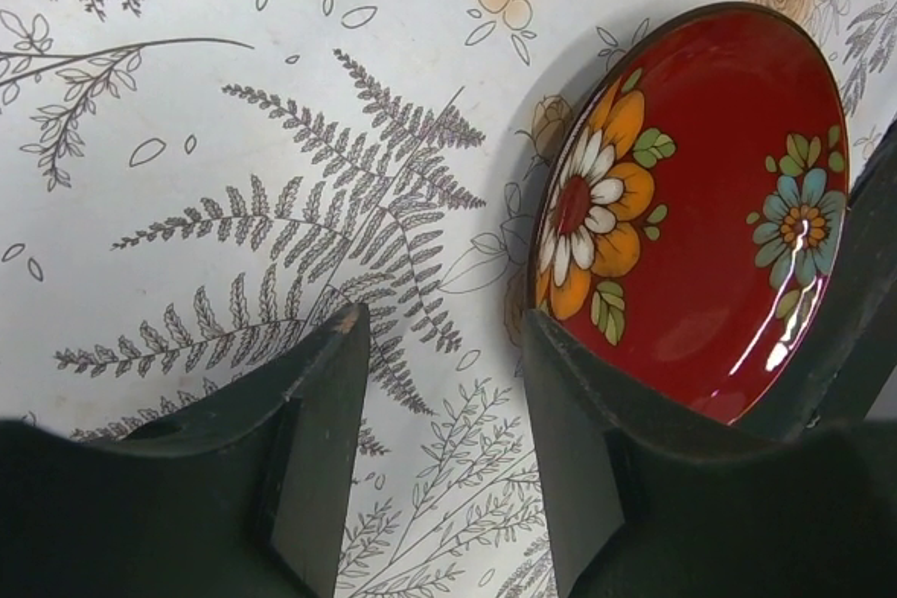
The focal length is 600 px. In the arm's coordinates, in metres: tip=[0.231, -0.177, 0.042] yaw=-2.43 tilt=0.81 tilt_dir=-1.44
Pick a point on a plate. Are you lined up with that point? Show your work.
Plate: at (690, 221)
Spot straight below the gripper: (399, 293)
Gap right in the image ≈ 0.112 m
Gap up in the image ≈ 0.013 m
Image right, in the arm's axes = (cos(yaw), sin(yaw)) = (cos(-2.43), sin(-2.43)) = (-0.757, -0.653)
Image up, in the arm's axes = (-sin(yaw), cos(yaw)) = (0.653, -0.757)
Move = gap right · image right + gap up · image up = 0.112 · (-0.757, -0.653) + 0.013 · (0.653, -0.757) = (-0.076, -0.083) m
Goal = tip + move = (0.231, -0.177) + (-0.076, -0.083) = (0.155, -0.260) m
Distance to move = √((-0.076)² + (-0.083)²) = 0.113 m
Lined up (within 0.02 m)? 0.113 ≥ 0.02, so no
